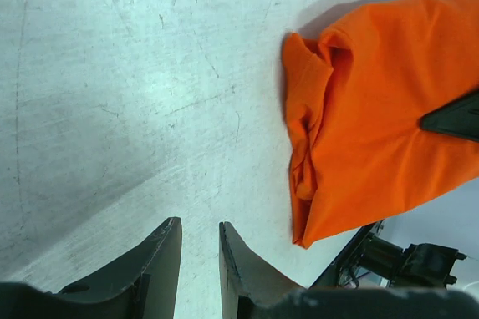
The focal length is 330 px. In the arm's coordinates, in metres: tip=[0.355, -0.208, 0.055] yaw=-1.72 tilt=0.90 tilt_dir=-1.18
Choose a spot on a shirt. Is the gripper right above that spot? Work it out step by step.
Shirt: pixel (370, 124)
Going straight down, the gripper lands at: (144, 198)
Gap right in the image ≈ 0.200 m
Gap up in the image ≈ 0.008 m
Image right, in the arm's axes = (cos(yaw), sin(yaw)) = (cos(-1.72), sin(-1.72)) = (-0.149, -0.989)
Image up, in the arm's axes = (-sin(yaw), cos(yaw)) = (0.989, -0.149)
Move = gap right × image right + gap up × image up = 0.200 × (-0.149, -0.989) + 0.008 × (0.989, -0.149) = (-0.022, -0.199) m
Goal = tip + move = (0.355, -0.208) + (-0.022, -0.199) = (0.333, -0.407) m
Distance to move = √((-0.022)² + (-0.199)²) = 0.200 m
Lined up (within 0.02 m)? 0.200 ≥ 0.02, so no
